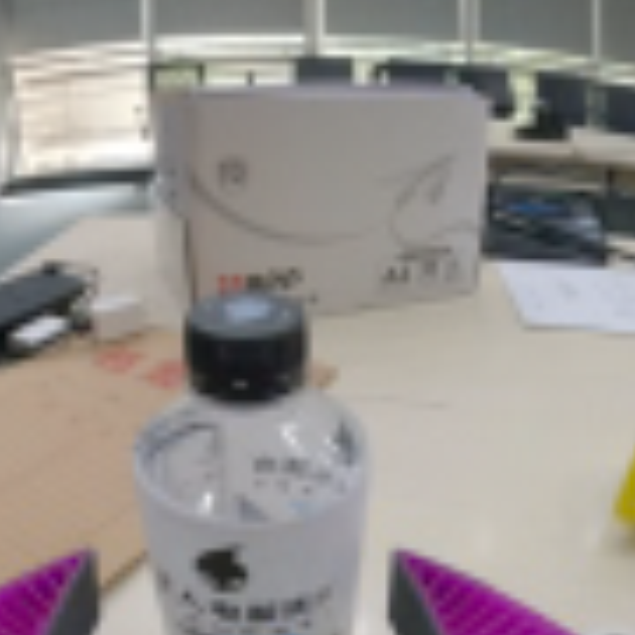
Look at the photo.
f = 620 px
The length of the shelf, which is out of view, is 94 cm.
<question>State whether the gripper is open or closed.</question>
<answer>The gripper is open.</answer>
<question>From the camera, how far is the point at (483, 109)? A rough figure will do. Tell me briefly.</question>
<answer>Around 591 mm.</answer>
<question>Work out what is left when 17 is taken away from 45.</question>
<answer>Taking 17 away from 45 leaves 28.</answer>
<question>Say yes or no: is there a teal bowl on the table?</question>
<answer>No, there isn't one.</answer>
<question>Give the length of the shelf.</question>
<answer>The shelf is 94 cm long.</answer>
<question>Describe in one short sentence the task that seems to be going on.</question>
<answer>The gripper seems to be reaching for a bottle on a table.</answer>
<question>The point at (483, 109) and the capped bottle at (250, 532): distance? A rough figure will do. Tell me briefly.</question>
<answer>roughly 551 mm</answer>
